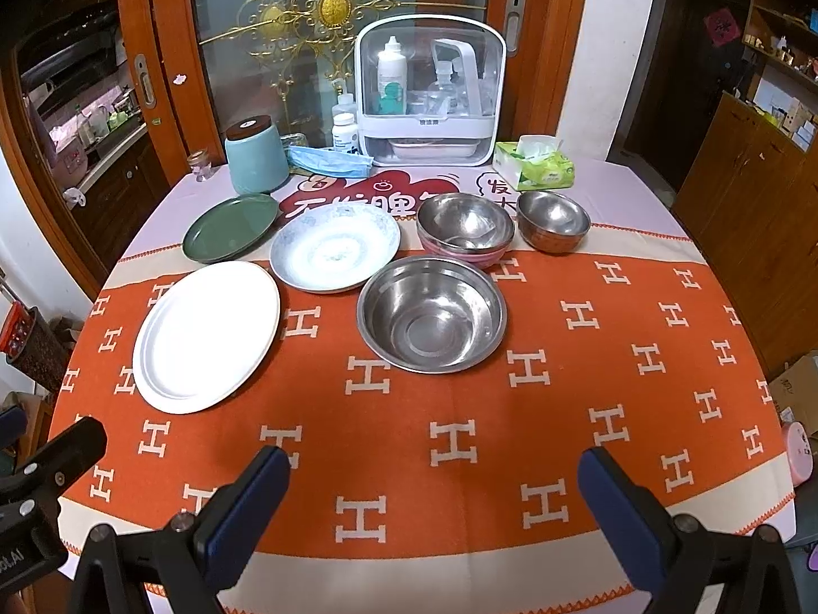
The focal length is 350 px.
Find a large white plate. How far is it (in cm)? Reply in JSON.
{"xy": [207, 336], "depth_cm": 37.0}
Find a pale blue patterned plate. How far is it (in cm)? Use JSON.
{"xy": [335, 247], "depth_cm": 45.4}
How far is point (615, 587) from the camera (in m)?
0.242
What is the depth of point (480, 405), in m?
0.346
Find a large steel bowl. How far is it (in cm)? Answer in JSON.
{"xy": [431, 313], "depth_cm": 40.2}
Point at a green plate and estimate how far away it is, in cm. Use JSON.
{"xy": [231, 234], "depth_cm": 47.5}
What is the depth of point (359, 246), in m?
0.456
